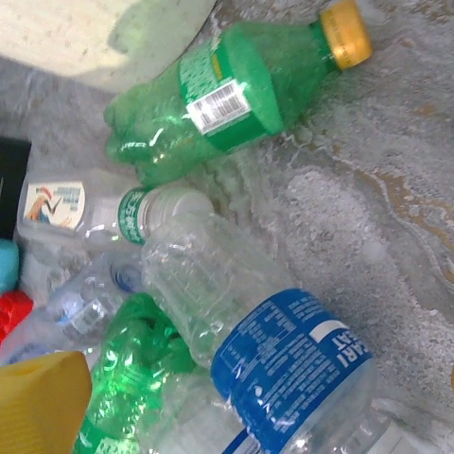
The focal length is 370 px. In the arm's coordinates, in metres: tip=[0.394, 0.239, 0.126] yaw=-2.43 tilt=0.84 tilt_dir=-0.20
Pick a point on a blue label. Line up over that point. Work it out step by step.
Blue label: at (286, 364)
Where the gripper would land: (394, 330)
Gap right in the picture ~ -0.026 m
Gap up in the picture ~ -0.008 m
Picture right, in the arm's axes = (cos(yaw), sin(yaw)) = (cos(-2.43), sin(-2.43)) = (-0.757, -0.653)
Picture up, in the arm's axes = (-sin(yaw), cos(yaw)) = (0.653, -0.757)
Move = gap right * picture right + gap up * picture up = -0.026 * (-0.757, -0.653) + (-0.008) * (0.653, -0.757) = (0.014, 0.023) m
Goal = tip + move = (0.394, 0.239) + (0.014, 0.023) = (0.408, 0.262) m
Distance to move = sqrt(0.014**2 + 0.023**2) = 0.027 m
Lined up to begin with (within 0.02 m)? 0.027 >= 0.02, so no
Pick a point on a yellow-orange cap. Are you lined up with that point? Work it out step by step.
Yellow-orange cap: at (346, 35)
Where the gripper would land: (394, 330)
Gap right in the picture ~ 0.001 m
Gap up in the picture ~ 0.138 m
Picture right, in the arm's axes = (cos(yaw), sin(yaw)) = (cos(-2.43), sin(-2.43)) = (-0.757, -0.653)
Picture up, in the arm's axes = (-sin(yaw), cos(yaw)) = (0.653, -0.757)
Move = gap right * picture right + gap up * picture up = 0.001 * (-0.757, -0.653) + 0.138 * (0.653, -0.757) = (0.089, -0.105) m
Goal = tip + move = (0.394, 0.239) + (0.089, -0.105) = (0.483, 0.134) m
Distance to move = sqrt(0.089**2 + (-0.105)**2) = 0.138 m
Lined up (within 0.02 m)? 0.138 >= 0.02, so no
